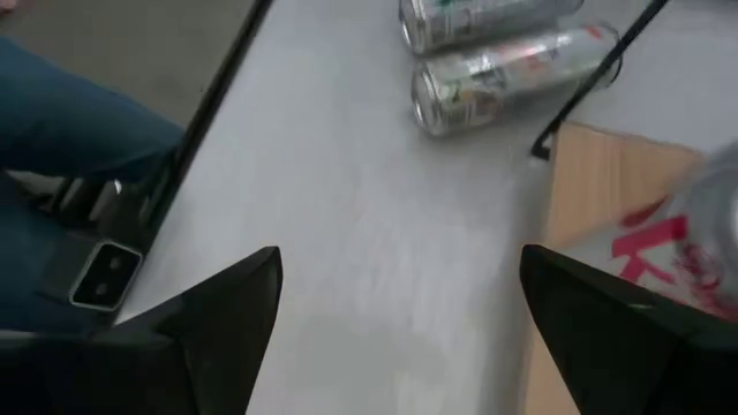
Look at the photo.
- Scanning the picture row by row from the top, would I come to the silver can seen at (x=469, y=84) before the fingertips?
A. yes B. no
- A
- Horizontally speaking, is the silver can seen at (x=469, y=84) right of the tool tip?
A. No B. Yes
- B
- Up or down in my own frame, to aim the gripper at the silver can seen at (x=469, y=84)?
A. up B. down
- A
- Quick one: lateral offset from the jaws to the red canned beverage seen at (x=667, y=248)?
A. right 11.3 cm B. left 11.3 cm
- A
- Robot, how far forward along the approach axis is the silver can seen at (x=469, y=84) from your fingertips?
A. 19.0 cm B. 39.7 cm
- A
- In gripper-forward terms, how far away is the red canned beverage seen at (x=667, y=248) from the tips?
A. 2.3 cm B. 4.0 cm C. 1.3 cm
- B
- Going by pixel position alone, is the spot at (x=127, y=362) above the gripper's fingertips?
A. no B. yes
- A
